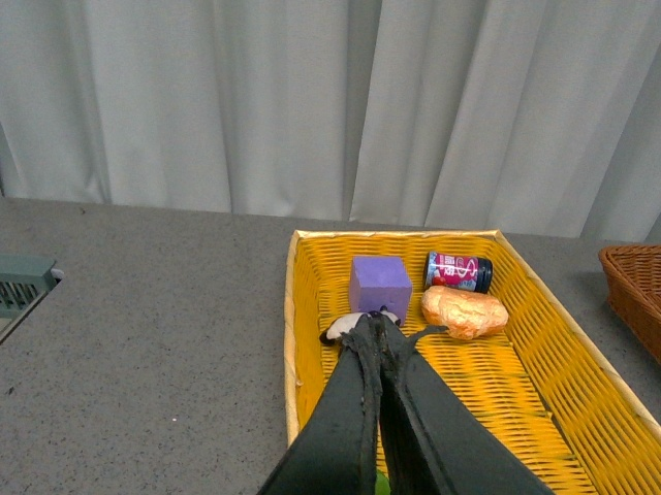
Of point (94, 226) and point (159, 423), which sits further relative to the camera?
point (94, 226)

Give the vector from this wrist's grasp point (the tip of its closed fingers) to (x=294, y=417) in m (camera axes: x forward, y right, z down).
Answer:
(0.205, -0.037, 0.104)

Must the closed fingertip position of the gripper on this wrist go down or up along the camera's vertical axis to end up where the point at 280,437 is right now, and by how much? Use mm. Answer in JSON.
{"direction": "down", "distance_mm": 147}

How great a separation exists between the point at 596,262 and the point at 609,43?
31.5 centimetres

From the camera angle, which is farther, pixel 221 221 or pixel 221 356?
pixel 221 221

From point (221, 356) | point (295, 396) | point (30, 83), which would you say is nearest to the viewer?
point (295, 396)

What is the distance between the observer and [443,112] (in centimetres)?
59.3

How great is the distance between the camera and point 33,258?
1.837 ft

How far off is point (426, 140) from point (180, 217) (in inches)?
16.17

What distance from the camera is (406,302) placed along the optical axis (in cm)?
46.3

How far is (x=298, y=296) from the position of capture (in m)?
0.450

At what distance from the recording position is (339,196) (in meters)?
0.672

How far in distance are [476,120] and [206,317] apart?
17.84 inches

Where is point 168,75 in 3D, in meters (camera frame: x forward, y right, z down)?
(0.574, -0.226, -0.250)

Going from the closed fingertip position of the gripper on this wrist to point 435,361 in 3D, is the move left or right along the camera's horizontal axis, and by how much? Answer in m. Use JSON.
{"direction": "right", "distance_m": 0.105}

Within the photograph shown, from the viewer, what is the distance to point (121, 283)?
0.535 meters

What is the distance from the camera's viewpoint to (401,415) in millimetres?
75

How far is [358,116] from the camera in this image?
0.609 metres

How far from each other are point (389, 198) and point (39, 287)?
20.34 inches

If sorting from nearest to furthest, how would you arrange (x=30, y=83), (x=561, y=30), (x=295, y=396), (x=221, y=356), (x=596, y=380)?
(x=295, y=396) → (x=596, y=380) → (x=221, y=356) → (x=561, y=30) → (x=30, y=83)

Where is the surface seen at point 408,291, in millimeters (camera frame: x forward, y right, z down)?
(454, 86, 42)

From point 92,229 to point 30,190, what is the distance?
0.541 feet

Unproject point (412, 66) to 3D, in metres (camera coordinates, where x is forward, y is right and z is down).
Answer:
(0.547, 0.110, -0.250)

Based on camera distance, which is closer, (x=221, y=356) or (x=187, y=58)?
(x=221, y=356)

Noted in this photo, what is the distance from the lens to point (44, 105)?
1.988 ft

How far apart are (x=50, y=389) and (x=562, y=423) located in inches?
19.41

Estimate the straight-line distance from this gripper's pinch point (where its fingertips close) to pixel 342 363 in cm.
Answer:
2.4
